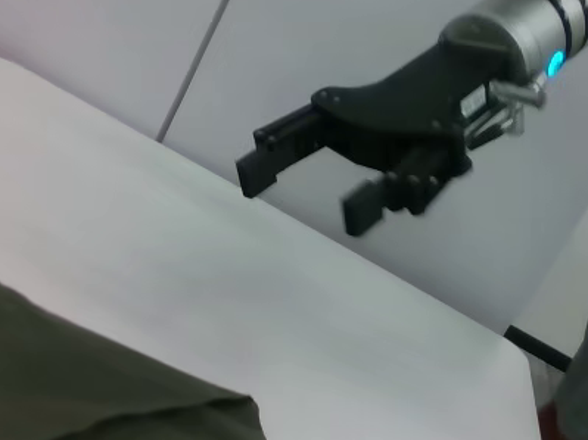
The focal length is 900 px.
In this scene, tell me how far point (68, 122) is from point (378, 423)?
391 mm

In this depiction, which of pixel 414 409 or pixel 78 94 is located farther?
pixel 78 94

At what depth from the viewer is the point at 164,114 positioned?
853mm

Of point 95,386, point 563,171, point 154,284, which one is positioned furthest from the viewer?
point 563,171

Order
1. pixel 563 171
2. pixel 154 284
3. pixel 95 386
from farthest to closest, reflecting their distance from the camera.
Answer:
pixel 563 171, pixel 154 284, pixel 95 386

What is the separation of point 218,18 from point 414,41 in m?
0.180

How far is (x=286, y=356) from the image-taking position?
60.9 cm

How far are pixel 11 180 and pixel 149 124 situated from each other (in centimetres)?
22.7

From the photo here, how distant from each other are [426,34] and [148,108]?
0.887 feet

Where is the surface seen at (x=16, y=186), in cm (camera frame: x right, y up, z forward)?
(-19.6, 2.4, 64.4)

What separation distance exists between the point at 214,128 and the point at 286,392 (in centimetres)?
34.7

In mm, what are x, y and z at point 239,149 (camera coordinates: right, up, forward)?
(-52, 67, 847)

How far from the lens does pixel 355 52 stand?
802 millimetres

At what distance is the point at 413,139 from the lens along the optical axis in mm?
442

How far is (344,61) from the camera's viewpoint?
806mm

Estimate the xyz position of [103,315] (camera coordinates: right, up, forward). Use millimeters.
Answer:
(-114, -58, 548)

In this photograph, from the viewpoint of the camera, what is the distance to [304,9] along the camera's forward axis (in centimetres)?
80.0

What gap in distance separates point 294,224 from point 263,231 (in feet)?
0.190

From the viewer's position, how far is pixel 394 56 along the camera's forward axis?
79.7 centimetres

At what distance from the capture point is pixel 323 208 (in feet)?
2.786

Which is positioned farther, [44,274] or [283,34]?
[283,34]

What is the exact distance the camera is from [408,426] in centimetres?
60.4

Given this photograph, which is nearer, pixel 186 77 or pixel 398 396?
pixel 398 396
